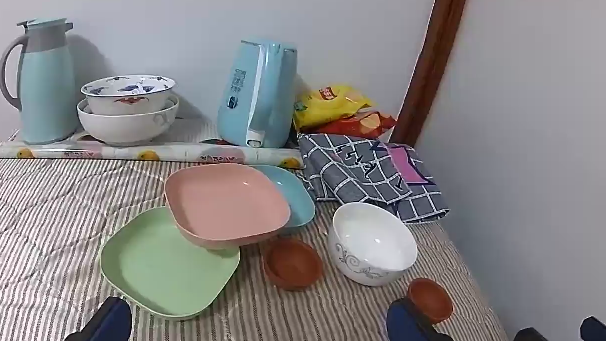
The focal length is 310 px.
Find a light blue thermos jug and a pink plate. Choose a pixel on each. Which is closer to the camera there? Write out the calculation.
Light blue thermos jug: pixel (47, 99), depth ≈ 43.3 cm
Pink plate: pixel (221, 204), depth ≈ 39.3 cm
Compare the depths: 39.3 < 43.3
Closer: pink plate
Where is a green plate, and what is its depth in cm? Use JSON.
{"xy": [174, 279], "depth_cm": 32.9}
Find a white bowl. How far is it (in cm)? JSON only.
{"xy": [370, 245], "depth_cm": 41.1}
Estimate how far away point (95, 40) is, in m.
0.495
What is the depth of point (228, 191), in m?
0.410
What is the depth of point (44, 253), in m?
0.314
